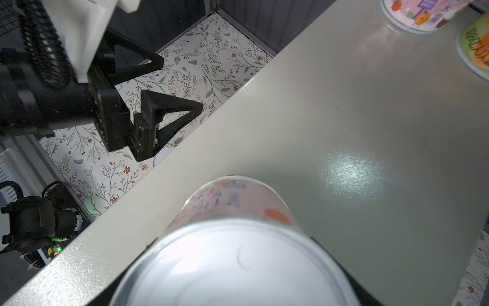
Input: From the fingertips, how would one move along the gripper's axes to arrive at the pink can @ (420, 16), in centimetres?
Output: 18.8 cm to the right, 12.1 cm up, 14.5 cm forward
